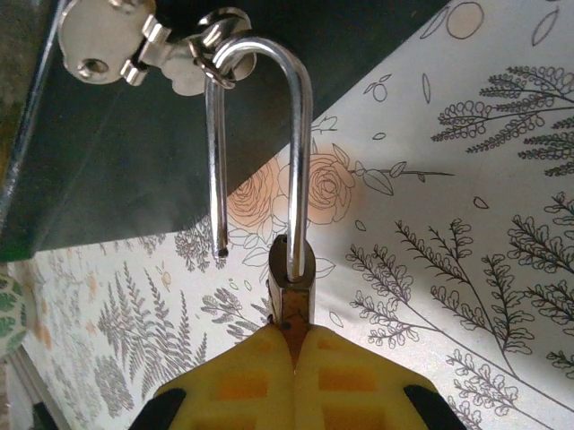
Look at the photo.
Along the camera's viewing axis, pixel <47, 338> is 40.7 centimeters out.
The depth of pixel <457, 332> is 10.1 centimeters.
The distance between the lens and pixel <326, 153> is 12.5 centimeters.
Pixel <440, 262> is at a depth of 10.2 centimeters.
